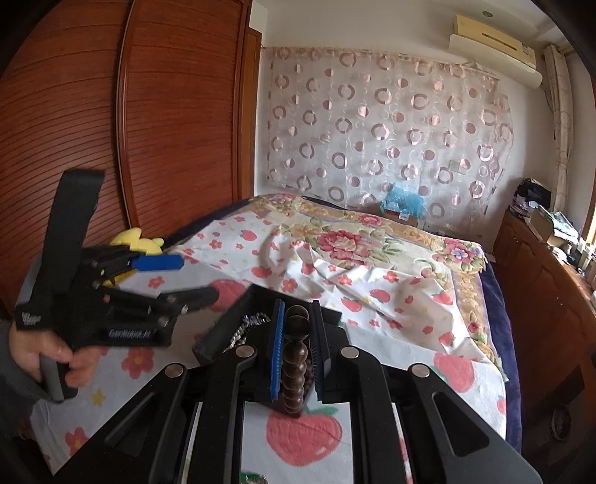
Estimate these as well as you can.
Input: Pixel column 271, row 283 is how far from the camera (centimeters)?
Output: 78.2 cm
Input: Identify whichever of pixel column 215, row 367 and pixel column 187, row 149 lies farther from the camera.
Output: Pixel column 187, row 149
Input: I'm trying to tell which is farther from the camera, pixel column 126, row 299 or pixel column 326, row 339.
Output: Pixel column 126, row 299
